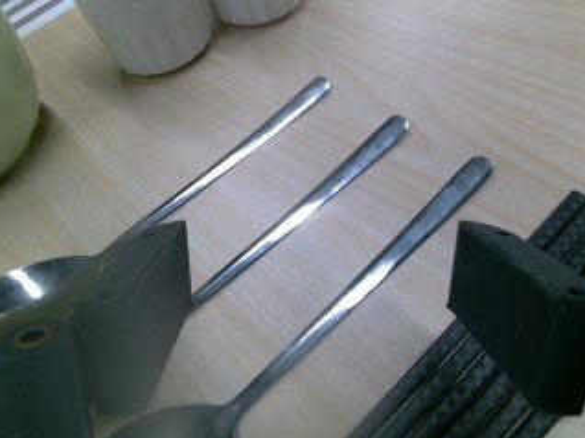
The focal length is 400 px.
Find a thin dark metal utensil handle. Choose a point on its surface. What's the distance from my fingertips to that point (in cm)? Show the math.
Where the fingertips would meet: at (317, 243), depth ≈ 11.2 cm
Thin dark metal utensil handle: at (457, 192), depth ≈ 15.6 cm
Forward = object depth - fingertip depth = 15.6 - 11.2 = 4.4 cm
Right of the fingertips ≈ 5.8 cm
Down from the fingertips ≈ -1.7 cm
Distance = √(forward² + right² + down²) = √(4.4² + 5.8² + (-1.7)²) = 7.5 cm
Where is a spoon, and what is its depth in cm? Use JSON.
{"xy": [194, 422], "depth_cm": 12.6}
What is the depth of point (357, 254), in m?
0.150
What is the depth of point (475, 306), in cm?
8.8
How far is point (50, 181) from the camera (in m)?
0.198
